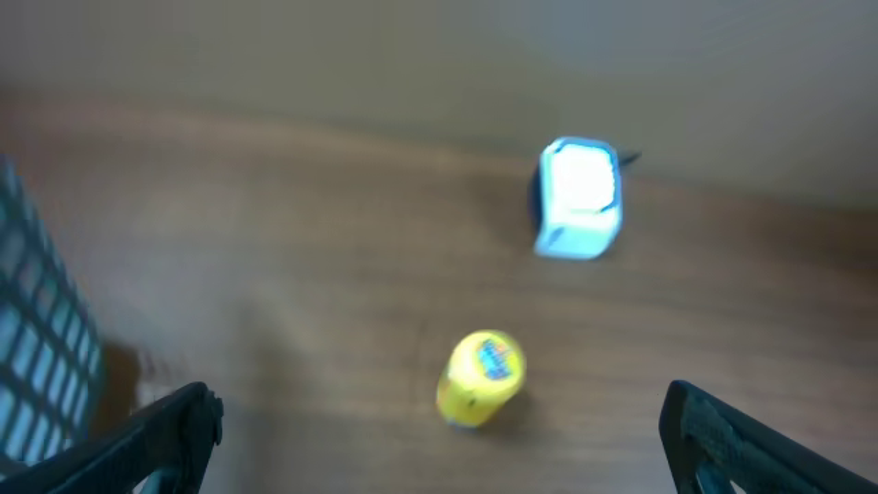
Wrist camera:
With the gripper as reference, the yellow container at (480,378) sits to the right.
Projected onto the approach axis, the distance from the fingertips to the yellow container comes to 189mm.
